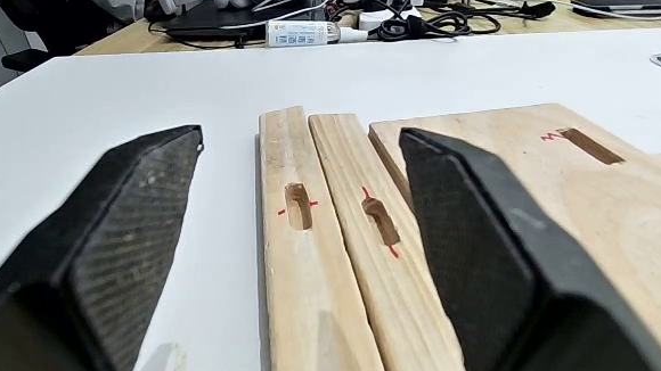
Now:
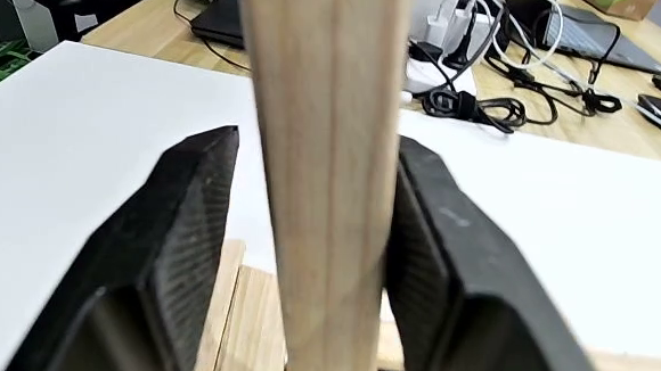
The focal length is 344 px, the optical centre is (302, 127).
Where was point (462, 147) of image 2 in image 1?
[419, 57]
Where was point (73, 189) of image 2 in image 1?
[77, 126]
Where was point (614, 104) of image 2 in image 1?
[550, 8]
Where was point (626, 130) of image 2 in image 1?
[568, 25]
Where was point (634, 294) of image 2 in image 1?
[588, 95]
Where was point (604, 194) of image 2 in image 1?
[549, 53]
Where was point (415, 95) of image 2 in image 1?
[371, 31]
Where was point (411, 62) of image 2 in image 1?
[364, 13]
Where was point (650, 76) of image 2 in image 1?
out of view
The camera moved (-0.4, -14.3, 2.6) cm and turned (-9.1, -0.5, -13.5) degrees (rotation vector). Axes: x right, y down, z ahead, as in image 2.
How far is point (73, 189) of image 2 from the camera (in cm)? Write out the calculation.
Match in image 1: (77, 126)
Lens distortion: small
Without the rotation = (77, 126) rotated by (9.1, 0.5, 13.5) degrees = (89, 18)
Shift in y = 18 - 189 = -171 px
Pixels from centre = 18 - 127 = -109 px
Depth = (focal length × move down - pixels from centre × move ahead) / shift = (344 × (-14.3) - (-109) × 2.6) / (-171) = (-4919.2 - (-283.4)) / (-171) = -4635.8 / (-171) = 27.1 cm
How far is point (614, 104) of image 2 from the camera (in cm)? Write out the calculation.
Match in image 1: (550, 8)
Lens distortion: small
Without the rotation = (550, 8) rotated by (9.1, 0.5, 13.5) degrees = (598, 10)
Shift in y = 10 - 104 = -94 px
Pixels from centre = 10 - 127 = -117 px
Depth = (focal length × move down - pixels from centre × move ahead) / shift = (344 × (-14.3) - (-117) × 2.6) / (-94) = (-4919.2 - (-304.2)) / (-94) = -4615 / (-94) = 49.1 cm
